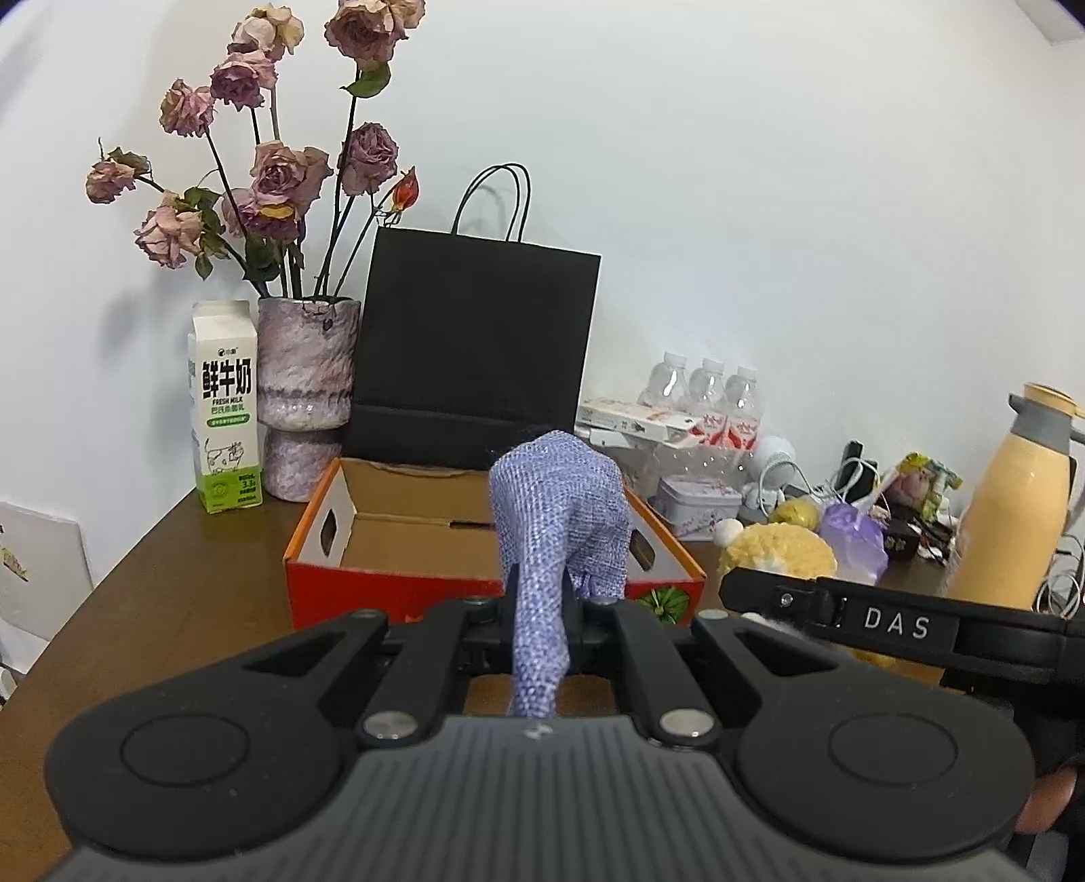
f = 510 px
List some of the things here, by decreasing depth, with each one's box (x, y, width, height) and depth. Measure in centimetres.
- clear plastic bottle: [680, 358, 46, 86]; 70.5 cm
- clear plastic bottle: [722, 366, 42, 85]; 70.5 cm
- clear plastic bottle: [638, 352, 50, 59]; 68.5 cm
- black paper bag: [344, 227, 256, 242]; 54.4 cm
- purple plastic bag: [816, 503, 72, 82]; 53.5 cm
- orange cardboard box: [284, 459, 421, 170]; 52.1 cm
- marble flower vase: [257, 298, 104, 204]; 50.3 cm
- milk carton: [188, 301, 74, 213]; 44.8 cm
- dried pink rose: [222, 189, 79, 53]; 39.5 cm
- dried pink rose: [342, 122, 56, 74]; 39.4 cm
- dried pink rose: [251, 140, 81, 78]; 35.6 cm
- dried pink rose: [134, 191, 69, 78]; 33.7 cm
- dried pink rose: [160, 79, 55, 57]; 32.7 cm
- dried pink rose: [210, 50, 67, 61]; 28.5 cm
- yellow plush toy: [714, 519, 183, 151]; 19.6 cm

